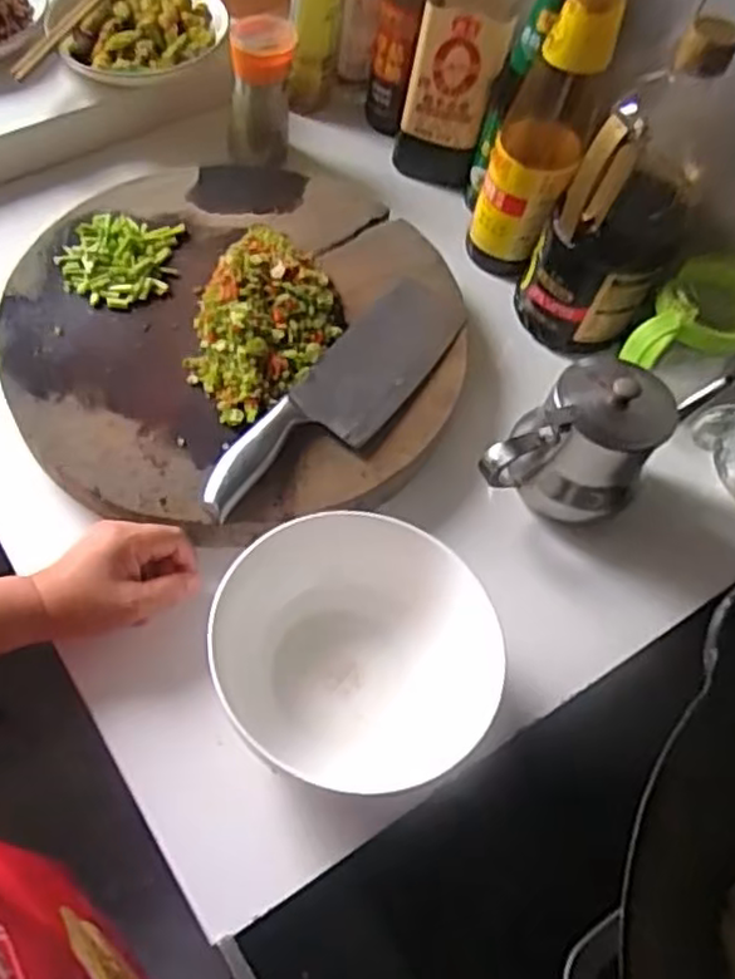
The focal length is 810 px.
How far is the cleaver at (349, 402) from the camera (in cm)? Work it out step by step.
Edge pixels: (447, 295), (220, 523)
Real size: about 24.6 cm
Size in the image = sqrt((447 - 220)^2 + (523 - 295)^2) = 322 px
Depth = focal length * real size / size in the image = 810 * 24.6 / 322 = 61.9 cm
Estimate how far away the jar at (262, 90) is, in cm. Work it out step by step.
Edge pixels: (263, 13), (261, 167)
Real size: about 15.0 cm
Size in the image = sqrt((263 - 261)^2 + (167 - 13)^2) = 154 px
Depth = focal length * real size / size in the image = 810 * 15.0 / 154 = 78.9 cm
